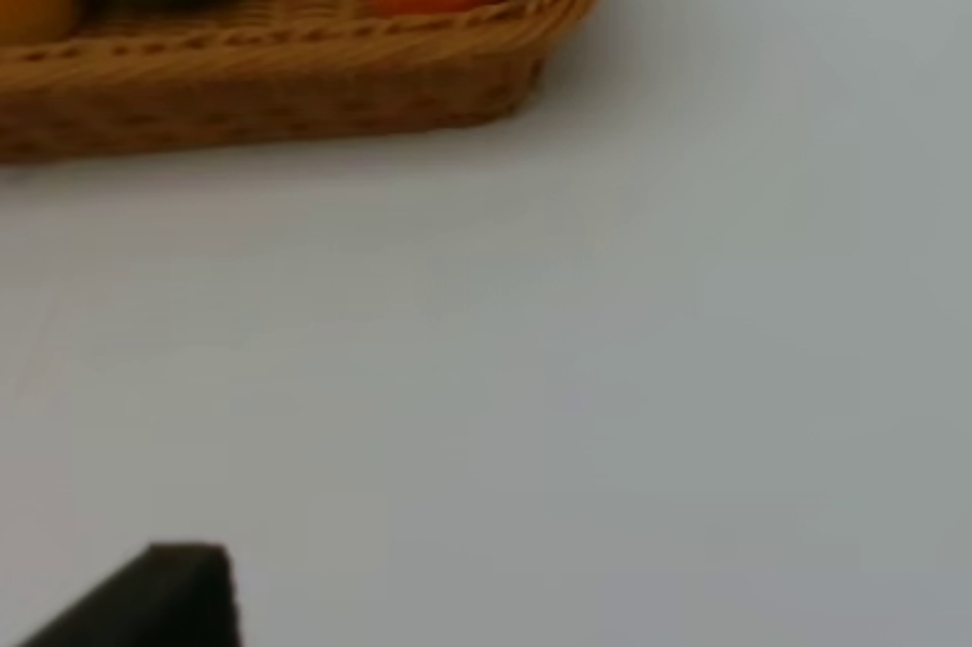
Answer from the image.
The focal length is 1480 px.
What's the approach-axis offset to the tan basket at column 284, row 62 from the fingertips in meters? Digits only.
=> 0.371
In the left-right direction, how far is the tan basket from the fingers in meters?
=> 0.138 left
